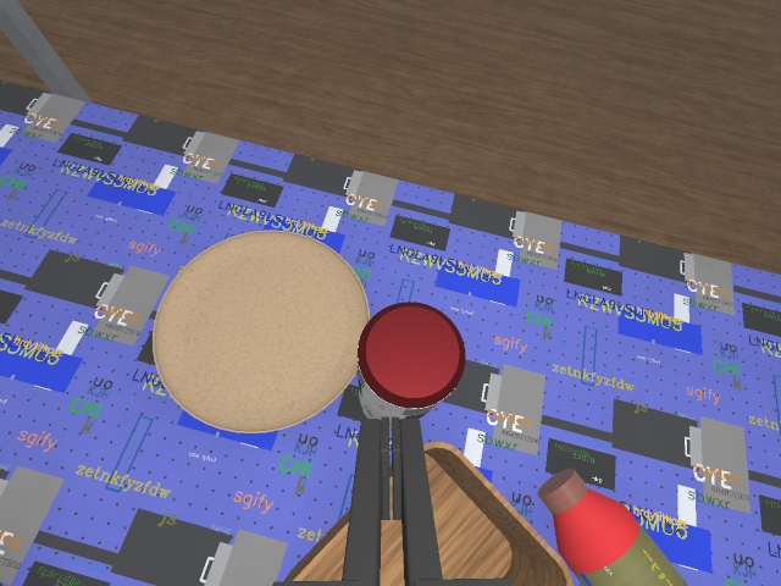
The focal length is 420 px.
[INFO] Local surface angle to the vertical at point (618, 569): 67°
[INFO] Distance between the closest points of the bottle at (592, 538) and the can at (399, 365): 9 centimetres
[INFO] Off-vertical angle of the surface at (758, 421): 90°
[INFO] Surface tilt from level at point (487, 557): 0°
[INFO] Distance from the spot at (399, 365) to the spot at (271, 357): 16 centimetres
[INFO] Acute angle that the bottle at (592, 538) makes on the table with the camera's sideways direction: 55°
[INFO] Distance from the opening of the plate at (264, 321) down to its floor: 1 centimetre
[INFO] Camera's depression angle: 67°
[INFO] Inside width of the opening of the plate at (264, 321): 16 centimetres
